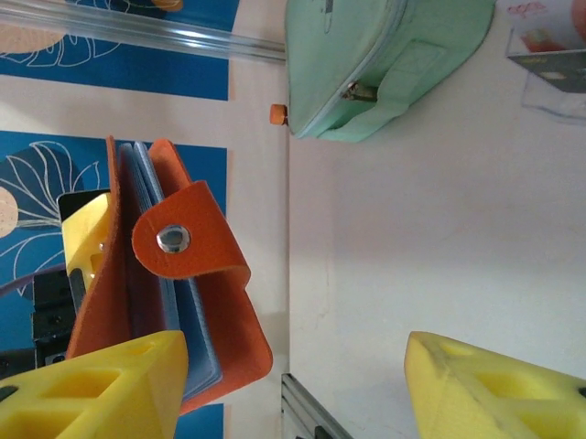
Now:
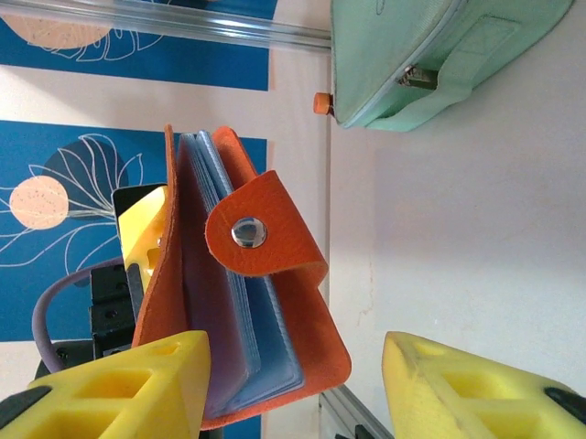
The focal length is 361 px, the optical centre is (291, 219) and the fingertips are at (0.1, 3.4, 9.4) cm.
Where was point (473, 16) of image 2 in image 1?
[404, 40]
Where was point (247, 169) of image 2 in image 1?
[183, 179]
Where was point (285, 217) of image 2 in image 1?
[208, 223]
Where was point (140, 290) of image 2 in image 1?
[83, 294]
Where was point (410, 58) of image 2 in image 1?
[352, 75]
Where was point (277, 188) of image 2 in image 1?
[203, 197]
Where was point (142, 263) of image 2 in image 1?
[85, 268]
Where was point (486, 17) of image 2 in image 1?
[415, 42]
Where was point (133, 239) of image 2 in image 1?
[76, 244]
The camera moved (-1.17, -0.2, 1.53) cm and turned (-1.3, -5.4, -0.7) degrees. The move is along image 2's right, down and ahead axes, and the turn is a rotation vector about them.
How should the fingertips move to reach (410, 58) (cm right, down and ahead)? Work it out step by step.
Same point in image 1: (352, 75)
Lens distortion: small
Corrected for the turn = (352, 75) rotated by (1.3, 5.4, 0.7) degrees = (390, 63)
Disparity in x = 390 - 410 = -20 px
Pixels from centre = 390 - 291 = 99 px
Depth = (focal length * move right - pixels from centre * move ahead) / disparity = (361 * (-1.17) - 99 * 1.53) / (-20) = (-422.37 - 151.47) / (-20) = -573.84 / (-20) = 28.7 cm
Right of the camera ~ 9.6 cm
Down from the camera ~ -12.9 cm
From the fingertips = (right, down, depth) - fingertips = (9.6, -12.9, 28.7) - (0.1, 3.4, 9.4) = (9.5, -16.3, 19.3) cm
Is that point where the fingertips would close? no
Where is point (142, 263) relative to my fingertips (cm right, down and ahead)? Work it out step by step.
Same point in image 1: (85, 268)
Lens distortion: small, but the shift is too small to rely on once the turn is undone
Depth ~ 16.5 cm
Right of the camera = (x - centre x) * depth / focal length = (142 - 291) * 16.5 / 361 = -6.8 cm
Down from the camera = (y - centre y) * depth / focal length = (263 - 219) * 16.5 / 361 = 2.0 cm
From the fingertips = (right, down, depth) - fingertips = (-6.8, 2.0, 16.5) - (0.1, 3.4, 9.4) = (-6.9, -1.4, 7.1) cm
Is that point where the fingertips would close? no
